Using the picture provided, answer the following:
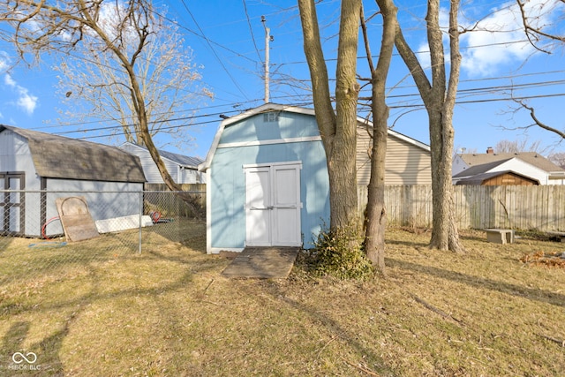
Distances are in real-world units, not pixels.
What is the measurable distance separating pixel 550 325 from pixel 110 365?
4.71 metres

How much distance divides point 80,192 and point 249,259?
4.28 m

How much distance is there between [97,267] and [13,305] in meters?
1.82

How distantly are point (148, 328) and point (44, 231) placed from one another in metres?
8.35

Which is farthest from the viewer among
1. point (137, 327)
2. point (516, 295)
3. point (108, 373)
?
point (516, 295)

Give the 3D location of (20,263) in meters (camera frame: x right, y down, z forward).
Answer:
(-5.89, 1.69, 6.11)

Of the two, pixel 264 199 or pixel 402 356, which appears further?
pixel 264 199

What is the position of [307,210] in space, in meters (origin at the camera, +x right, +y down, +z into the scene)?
(0.58, 0.51, 6.22)

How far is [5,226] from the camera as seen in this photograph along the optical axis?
30.3ft

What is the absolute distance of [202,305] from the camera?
3.86 m

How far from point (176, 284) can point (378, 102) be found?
4879 millimetres

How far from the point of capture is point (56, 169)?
9336 mm

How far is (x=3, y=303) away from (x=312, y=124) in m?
6.12

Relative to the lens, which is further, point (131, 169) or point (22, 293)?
point (131, 169)

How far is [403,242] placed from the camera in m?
8.20

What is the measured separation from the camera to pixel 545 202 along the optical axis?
32.3 feet

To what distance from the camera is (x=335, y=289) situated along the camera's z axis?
4238 mm

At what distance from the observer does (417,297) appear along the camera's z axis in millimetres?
3885

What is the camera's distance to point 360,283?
4367 mm

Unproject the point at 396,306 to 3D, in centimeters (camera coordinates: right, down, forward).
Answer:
(152, 157, 362)

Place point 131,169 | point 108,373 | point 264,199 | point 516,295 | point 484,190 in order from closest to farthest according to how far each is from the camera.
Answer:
point 108,373, point 516,295, point 264,199, point 484,190, point 131,169

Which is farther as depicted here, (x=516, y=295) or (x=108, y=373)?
(x=516, y=295)

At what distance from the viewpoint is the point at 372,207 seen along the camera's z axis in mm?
4871
